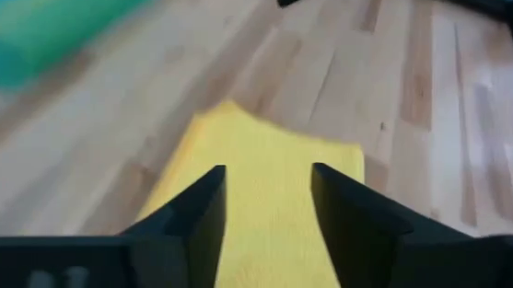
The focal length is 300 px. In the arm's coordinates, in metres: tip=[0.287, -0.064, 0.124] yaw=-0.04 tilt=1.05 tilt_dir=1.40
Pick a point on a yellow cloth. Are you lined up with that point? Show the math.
Yellow cloth: pixel (273, 256)
Where the gripper would land if lowered straight down: (215, 268)
Offset right in the image ≈ 0.043 m
Offset up in the image ≈ 0.010 m
Image right, in the arm's axes = (cos(yaw), sin(yaw)) = (cos(-0.04), sin(-0.04)) = (0.999, -0.040)
Image up, in the arm's axes = (-sin(yaw), cos(yaw)) = (0.040, 0.999)
Move = offset right × image right + offset up × image up = 0.043 × (0.999, -0.040) + 0.010 × (0.040, 0.999) = (0.043, 0.008) m
Goal = tip + move = (0.287, -0.064) + (0.043, 0.008) = (0.330, -0.056) m
Distance to move = √(0.043² + 0.008²) = 0.044 m
Lined up (within 0.02 m)? 0.044 ≥ 0.02, so no
